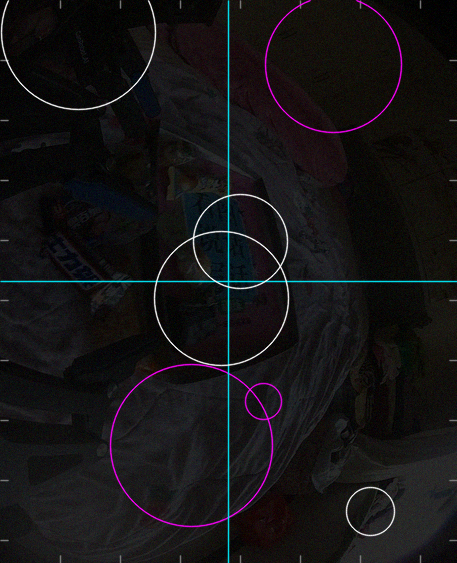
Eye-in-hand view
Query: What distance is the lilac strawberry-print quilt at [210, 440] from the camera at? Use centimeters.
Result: 19.7 centimetres
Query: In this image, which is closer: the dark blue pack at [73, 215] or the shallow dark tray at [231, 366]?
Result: The dark blue pack
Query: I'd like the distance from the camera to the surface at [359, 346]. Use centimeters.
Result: 74.9 centimetres
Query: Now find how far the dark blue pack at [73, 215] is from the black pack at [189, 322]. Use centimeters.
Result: 13.8 centimetres
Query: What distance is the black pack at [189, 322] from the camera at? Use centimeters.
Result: 18.7 centimetres
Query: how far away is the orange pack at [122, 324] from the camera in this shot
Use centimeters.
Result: 15.3 centimetres
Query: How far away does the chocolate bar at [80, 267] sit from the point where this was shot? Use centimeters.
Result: 13.1 centimetres
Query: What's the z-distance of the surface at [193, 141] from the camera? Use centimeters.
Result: 27.0 centimetres
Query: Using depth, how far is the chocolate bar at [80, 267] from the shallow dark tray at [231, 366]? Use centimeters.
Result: 17.3 centimetres
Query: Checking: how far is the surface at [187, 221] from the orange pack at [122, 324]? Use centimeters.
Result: 14.5 centimetres
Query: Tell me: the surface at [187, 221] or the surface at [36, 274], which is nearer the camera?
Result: The surface at [36, 274]
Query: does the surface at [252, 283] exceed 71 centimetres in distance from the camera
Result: No
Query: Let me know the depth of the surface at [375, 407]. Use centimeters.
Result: 100.4 centimetres
